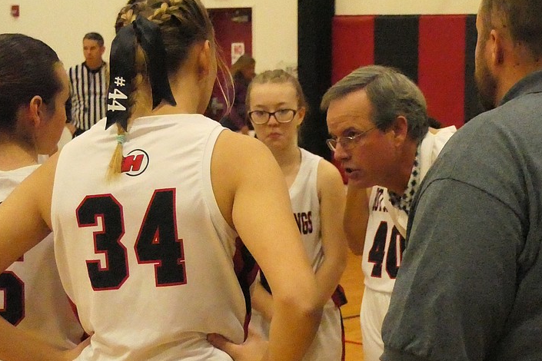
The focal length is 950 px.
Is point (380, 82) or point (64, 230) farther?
point (380, 82)

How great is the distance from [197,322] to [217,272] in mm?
106

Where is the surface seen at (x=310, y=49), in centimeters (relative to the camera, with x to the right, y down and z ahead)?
(46, -151, 1107)

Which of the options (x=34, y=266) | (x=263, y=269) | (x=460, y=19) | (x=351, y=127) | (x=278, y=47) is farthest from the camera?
(x=278, y=47)

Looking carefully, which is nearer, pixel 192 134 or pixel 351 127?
pixel 192 134

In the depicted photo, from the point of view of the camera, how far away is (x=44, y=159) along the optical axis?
8.44 ft

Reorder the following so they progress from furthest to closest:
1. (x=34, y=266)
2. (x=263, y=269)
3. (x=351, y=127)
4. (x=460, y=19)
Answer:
1. (x=460, y=19)
2. (x=351, y=127)
3. (x=34, y=266)
4. (x=263, y=269)

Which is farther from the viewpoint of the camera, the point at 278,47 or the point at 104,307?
the point at 278,47

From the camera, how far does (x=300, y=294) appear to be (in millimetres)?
1805

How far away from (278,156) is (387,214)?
1.57ft

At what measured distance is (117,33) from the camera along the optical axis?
1.98 m

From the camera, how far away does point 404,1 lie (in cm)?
1035

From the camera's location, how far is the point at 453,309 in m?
1.44

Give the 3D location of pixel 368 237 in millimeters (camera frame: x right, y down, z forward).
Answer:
(386, 226, 3754)

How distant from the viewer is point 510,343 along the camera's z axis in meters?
1.50

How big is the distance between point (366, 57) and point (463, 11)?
1.39 metres

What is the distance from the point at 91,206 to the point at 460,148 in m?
0.76

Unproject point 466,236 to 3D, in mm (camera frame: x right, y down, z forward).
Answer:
(300, 87, 1450)

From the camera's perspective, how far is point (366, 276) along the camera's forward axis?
376 centimetres

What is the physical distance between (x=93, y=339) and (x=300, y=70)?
9429 millimetres

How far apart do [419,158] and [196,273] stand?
155 cm

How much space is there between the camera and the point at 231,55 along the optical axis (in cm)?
1261

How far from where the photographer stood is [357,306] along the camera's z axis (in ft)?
26.6
